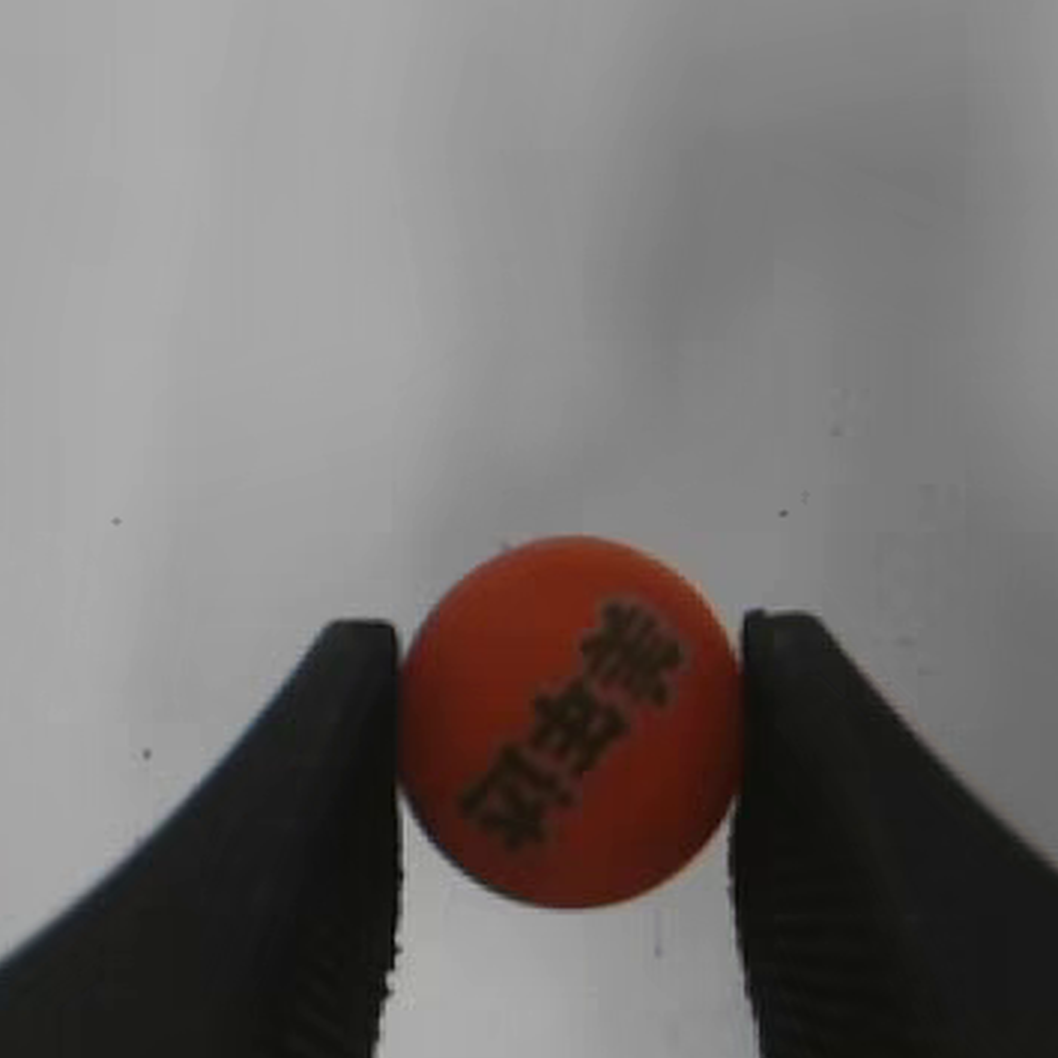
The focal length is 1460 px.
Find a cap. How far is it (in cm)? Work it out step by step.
Position in the image: (569, 721)
Opposite edges: (570, 539), (570, 910)
Apparent size = 910 − 539 = 371 px
Real size ≈ 3.0 cm
Depth = focal length × real size ÷ apparent size = 1460 × 3.0 ÷ 371 = 11.8 cm
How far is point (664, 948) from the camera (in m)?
0.179
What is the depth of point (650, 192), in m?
0.187
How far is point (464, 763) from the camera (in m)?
0.115
